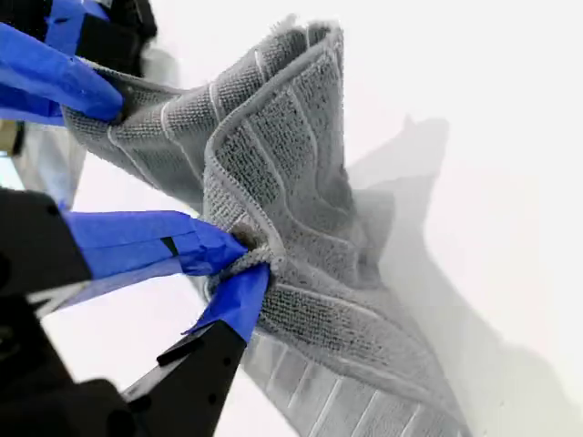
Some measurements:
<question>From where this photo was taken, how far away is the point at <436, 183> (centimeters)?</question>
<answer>Its depth is about 23.5 cm.</answer>
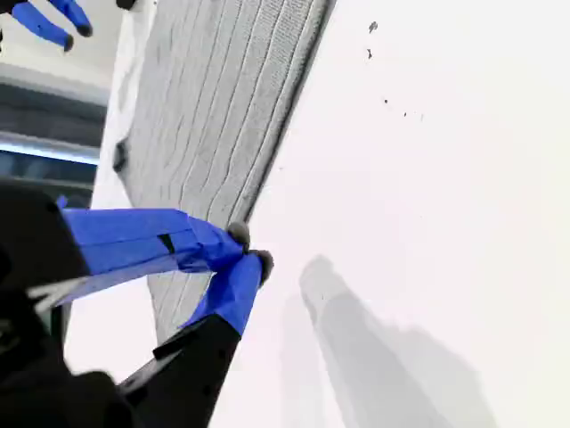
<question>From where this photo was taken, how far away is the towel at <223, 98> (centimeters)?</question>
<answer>Its depth is about 23.0 cm.</answer>
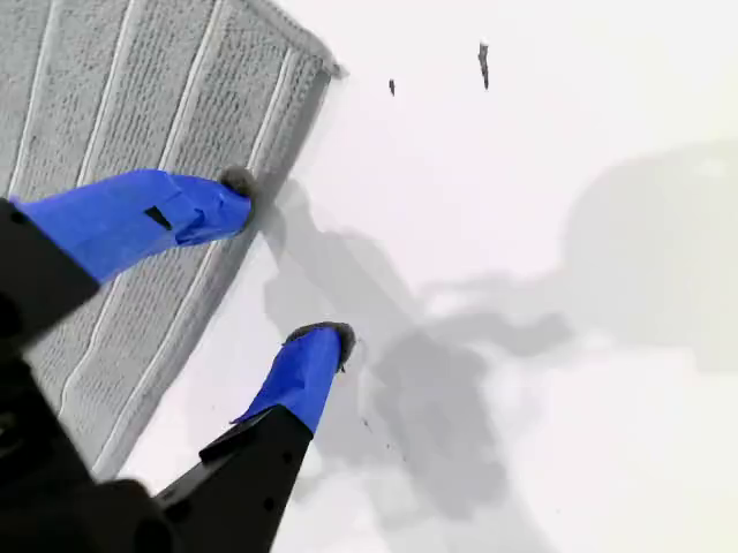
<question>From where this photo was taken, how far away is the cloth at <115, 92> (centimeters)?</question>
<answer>Its depth is about 16.7 cm.</answer>
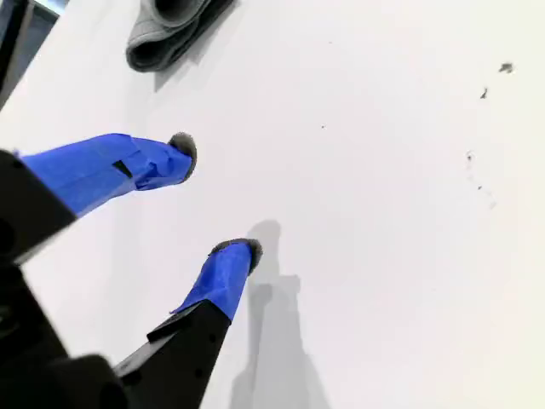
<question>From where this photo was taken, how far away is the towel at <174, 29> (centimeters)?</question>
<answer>Its depth is about 23.7 cm.</answer>
